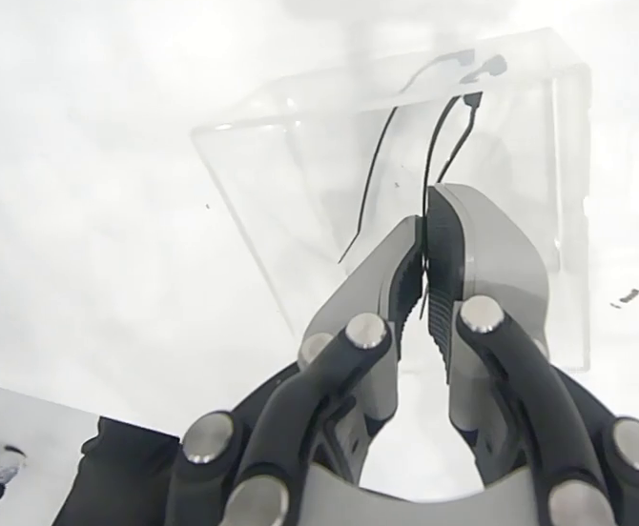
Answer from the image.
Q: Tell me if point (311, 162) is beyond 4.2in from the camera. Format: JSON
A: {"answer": true}
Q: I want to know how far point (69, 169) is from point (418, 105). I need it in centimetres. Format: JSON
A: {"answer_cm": 14.7}
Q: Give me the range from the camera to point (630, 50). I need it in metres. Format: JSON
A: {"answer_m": 0.098}
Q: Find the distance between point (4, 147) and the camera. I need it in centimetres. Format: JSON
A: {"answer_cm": 20.3}
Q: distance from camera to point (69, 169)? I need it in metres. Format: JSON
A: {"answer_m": 0.200}
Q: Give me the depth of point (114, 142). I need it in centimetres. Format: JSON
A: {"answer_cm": 18.3}
